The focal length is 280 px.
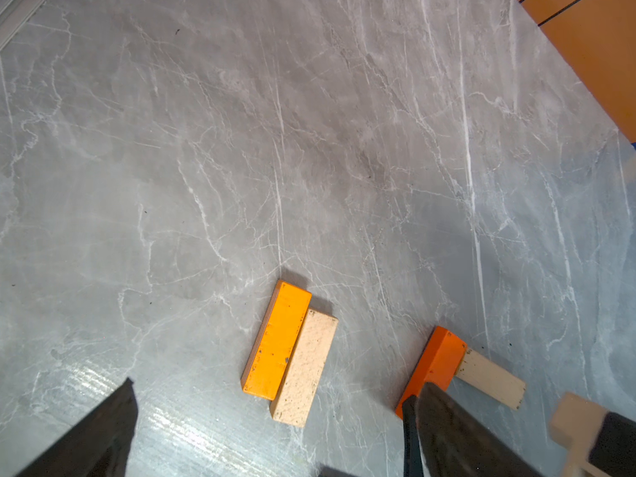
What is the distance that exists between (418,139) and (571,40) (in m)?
0.24

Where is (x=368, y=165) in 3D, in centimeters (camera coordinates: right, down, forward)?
(4.5, -6.4, 27.6)

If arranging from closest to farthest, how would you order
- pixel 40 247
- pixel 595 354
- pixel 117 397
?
1. pixel 117 397
2. pixel 40 247
3. pixel 595 354

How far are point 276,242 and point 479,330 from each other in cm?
23.6

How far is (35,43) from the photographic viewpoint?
0.18 metres

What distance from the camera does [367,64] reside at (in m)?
0.28

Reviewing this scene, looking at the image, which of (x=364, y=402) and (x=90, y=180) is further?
(x=364, y=402)

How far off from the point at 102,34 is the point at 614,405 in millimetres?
652

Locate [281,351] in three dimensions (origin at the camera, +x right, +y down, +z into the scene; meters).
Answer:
(-0.031, 0.086, 0.230)

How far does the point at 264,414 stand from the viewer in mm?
238

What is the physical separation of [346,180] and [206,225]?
13.1 cm

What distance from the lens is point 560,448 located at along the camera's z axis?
368 millimetres

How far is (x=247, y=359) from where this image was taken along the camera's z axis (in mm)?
233

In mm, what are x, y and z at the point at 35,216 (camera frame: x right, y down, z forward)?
(-201, -15, 175)

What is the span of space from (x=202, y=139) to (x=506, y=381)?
365 mm

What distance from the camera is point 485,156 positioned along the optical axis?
32.9 cm

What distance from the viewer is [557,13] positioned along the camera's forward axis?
0.36 meters

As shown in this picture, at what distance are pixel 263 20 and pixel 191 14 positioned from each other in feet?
0.20

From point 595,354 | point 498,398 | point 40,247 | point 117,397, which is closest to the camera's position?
point 117,397

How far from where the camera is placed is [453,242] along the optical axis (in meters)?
0.31

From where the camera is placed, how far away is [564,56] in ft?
1.24

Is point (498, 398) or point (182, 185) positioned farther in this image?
point (498, 398)

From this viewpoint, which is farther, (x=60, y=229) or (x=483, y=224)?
(x=483, y=224)
